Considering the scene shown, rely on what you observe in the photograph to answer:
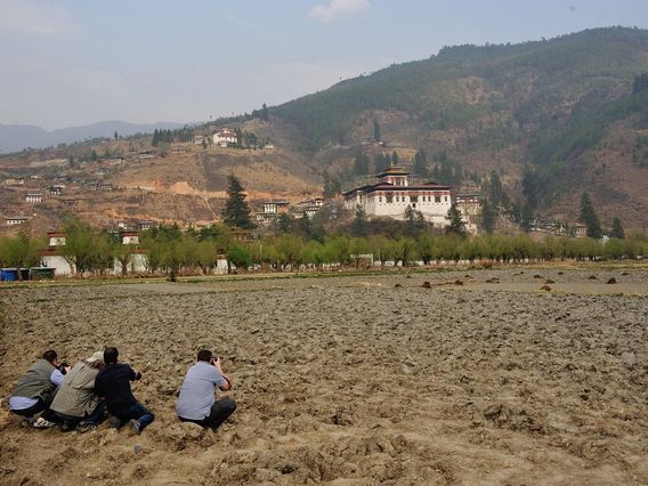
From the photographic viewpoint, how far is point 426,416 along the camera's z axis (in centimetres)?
1071

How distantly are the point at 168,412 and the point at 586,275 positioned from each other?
209 ft

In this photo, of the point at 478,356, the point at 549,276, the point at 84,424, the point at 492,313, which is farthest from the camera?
the point at 549,276

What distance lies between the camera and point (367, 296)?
40.1 metres

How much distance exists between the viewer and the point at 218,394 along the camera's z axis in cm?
1281

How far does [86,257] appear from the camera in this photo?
76784 mm

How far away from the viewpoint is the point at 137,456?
30.3 feet

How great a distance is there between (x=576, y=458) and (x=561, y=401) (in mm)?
3029

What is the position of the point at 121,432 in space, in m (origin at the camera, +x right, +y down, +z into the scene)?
(-3.30, 3.10, 10.45)

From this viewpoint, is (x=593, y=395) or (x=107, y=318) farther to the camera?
(x=107, y=318)

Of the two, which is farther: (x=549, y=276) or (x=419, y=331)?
(x=549, y=276)

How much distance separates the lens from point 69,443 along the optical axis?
33.3ft

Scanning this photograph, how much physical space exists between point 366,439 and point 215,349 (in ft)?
32.0

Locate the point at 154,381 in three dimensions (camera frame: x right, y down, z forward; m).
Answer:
(-3.66, 3.00, 13.85)

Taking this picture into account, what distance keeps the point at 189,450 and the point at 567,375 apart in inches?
322

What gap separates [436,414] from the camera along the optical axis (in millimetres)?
10839

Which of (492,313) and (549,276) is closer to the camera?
(492,313)

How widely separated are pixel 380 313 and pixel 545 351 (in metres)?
11.7

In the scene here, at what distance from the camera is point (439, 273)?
257ft

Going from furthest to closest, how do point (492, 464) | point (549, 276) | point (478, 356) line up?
point (549, 276) → point (478, 356) → point (492, 464)

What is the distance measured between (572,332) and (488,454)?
12.7 meters

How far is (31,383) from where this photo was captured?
441 inches

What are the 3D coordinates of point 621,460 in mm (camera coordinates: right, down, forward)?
(3823, 2798, 8380)
